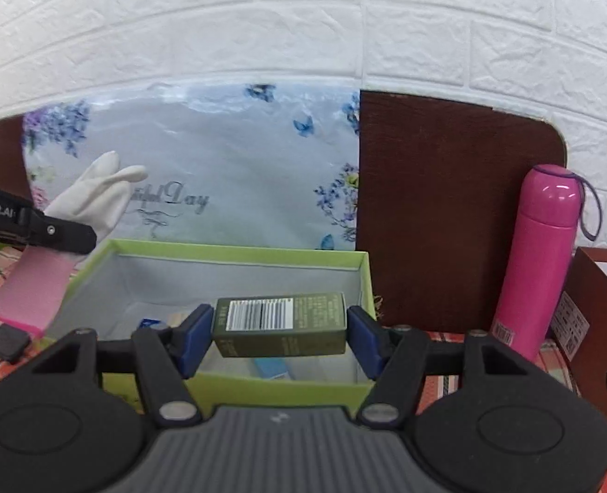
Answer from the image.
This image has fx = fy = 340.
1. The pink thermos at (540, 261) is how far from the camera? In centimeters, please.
About 25.2 cm.
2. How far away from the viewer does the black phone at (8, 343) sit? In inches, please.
About 11.2 in.
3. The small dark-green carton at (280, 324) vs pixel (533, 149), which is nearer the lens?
The small dark-green carton at (280, 324).
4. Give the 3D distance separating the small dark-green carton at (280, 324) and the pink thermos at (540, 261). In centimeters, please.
About 24.9 cm.
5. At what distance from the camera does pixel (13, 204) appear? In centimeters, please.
About 10.4 cm.
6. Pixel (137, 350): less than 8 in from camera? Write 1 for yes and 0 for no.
1
